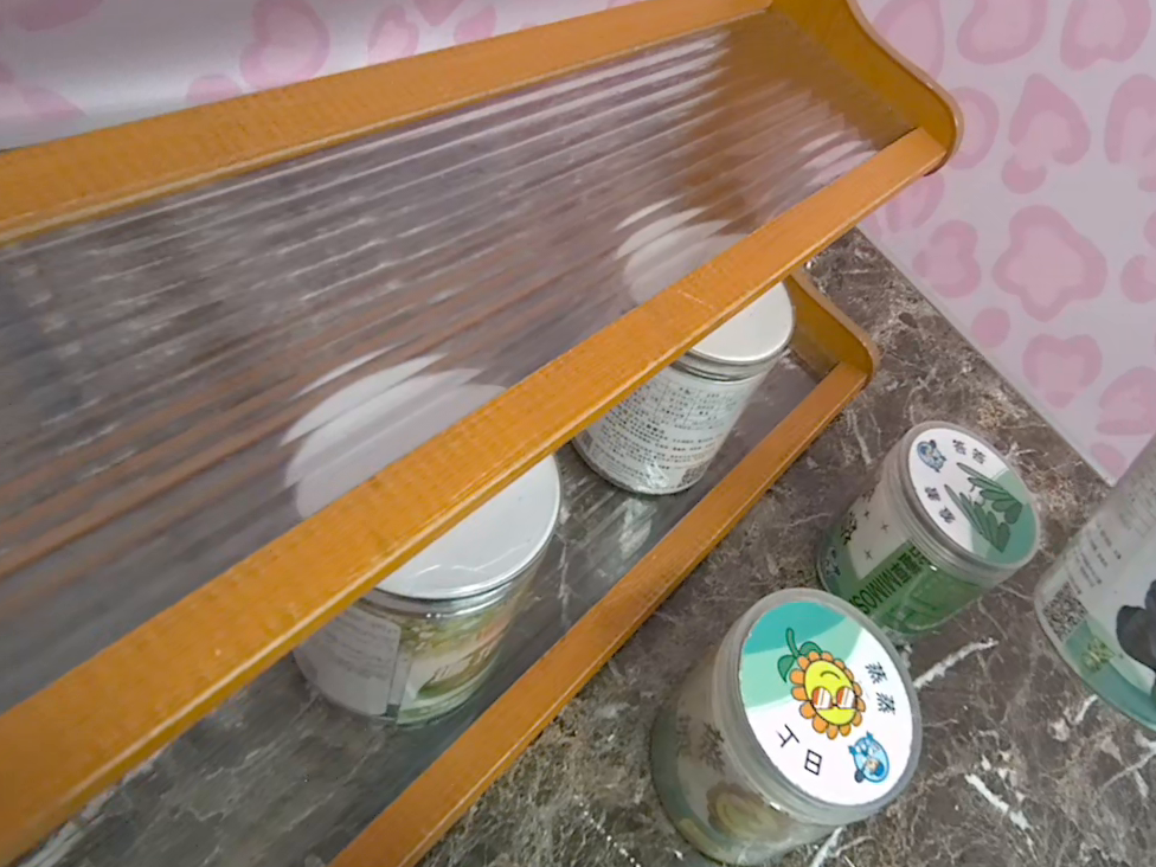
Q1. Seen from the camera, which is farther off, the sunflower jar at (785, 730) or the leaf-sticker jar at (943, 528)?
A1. The leaf-sticker jar sits farther back.

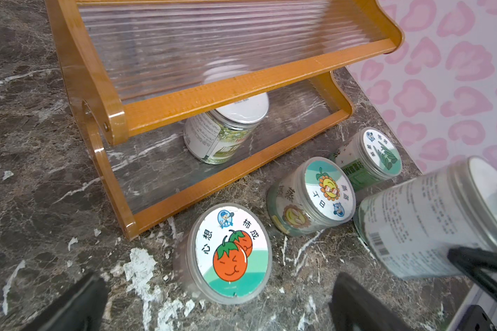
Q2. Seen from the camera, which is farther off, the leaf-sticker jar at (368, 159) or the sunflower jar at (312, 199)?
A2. The leaf-sticker jar sits farther back.

